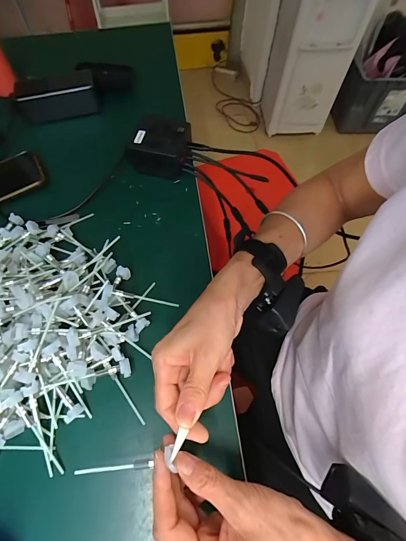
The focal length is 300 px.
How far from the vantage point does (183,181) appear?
1.460 ft

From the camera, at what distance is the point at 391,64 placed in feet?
5.244

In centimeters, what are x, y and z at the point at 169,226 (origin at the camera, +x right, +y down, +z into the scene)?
(-4.8, -6.2, 40.9)

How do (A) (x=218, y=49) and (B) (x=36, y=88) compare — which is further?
(A) (x=218, y=49)

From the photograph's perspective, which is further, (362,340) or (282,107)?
(282,107)

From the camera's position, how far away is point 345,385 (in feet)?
0.908

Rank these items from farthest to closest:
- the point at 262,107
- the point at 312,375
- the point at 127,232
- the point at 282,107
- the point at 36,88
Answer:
the point at 262,107, the point at 282,107, the point at 36,88, the point at 127,232, the point at 312,375

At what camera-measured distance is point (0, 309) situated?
0.300m

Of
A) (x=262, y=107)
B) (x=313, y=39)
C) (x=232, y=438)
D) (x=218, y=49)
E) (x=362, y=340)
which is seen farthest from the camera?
(x=218, y=49)

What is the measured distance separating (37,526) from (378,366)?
0.321 meters

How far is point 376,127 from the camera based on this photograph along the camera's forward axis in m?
1.732

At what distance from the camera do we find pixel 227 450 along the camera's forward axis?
29.5 centimetres

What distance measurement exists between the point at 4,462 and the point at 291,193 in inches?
15.99

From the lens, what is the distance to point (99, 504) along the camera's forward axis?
271mm

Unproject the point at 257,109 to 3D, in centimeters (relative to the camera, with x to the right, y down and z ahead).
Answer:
(34.2, -101.9, 186.7)

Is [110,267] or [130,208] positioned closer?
[110,267]

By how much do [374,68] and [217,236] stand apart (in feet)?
5.308

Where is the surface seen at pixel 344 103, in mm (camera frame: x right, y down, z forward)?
(750, -896, 1608)

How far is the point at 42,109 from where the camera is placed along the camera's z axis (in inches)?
18.81

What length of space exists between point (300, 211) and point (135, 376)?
25.5cm

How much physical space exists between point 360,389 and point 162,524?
0.179m

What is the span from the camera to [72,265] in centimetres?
35.4

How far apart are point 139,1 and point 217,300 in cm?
218.6
